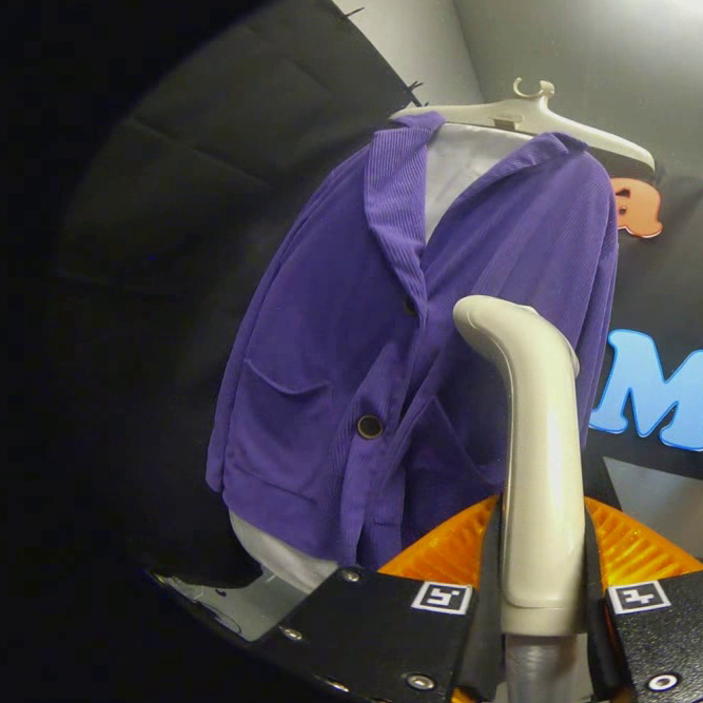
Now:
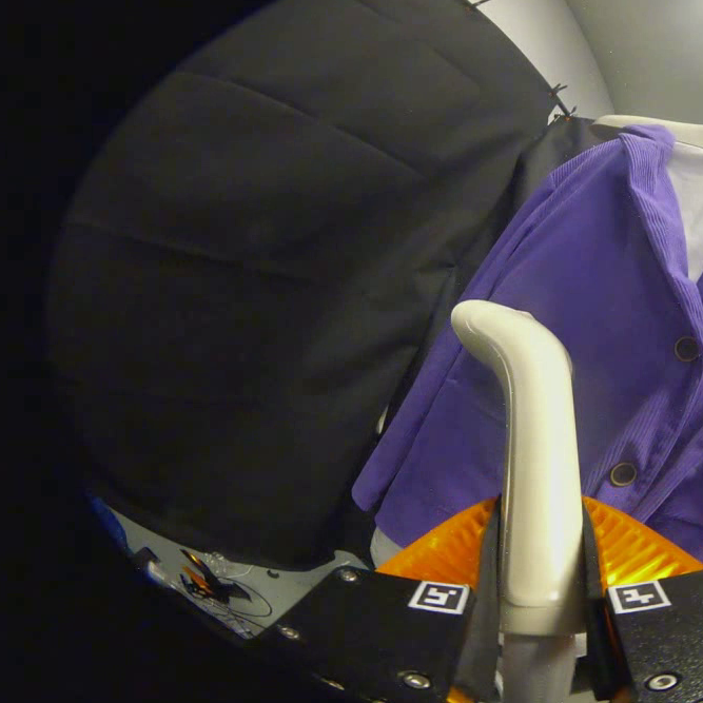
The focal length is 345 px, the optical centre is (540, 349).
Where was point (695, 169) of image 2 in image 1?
[456, 144]
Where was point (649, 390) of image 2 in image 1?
[379, 347]
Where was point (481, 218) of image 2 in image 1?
hidden
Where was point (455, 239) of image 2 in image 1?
hidden
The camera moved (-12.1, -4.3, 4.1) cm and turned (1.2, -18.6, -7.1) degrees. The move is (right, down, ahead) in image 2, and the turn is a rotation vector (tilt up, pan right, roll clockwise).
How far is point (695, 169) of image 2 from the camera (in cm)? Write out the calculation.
In image 1: (456, 144)
Lens distortion: too large to triangulate
Depth: about 28.9 cm
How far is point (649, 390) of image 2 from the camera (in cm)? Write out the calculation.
In image 1: (379, 347)
Lens distortion: too large to triangulate
Depth: about 24.7 cm
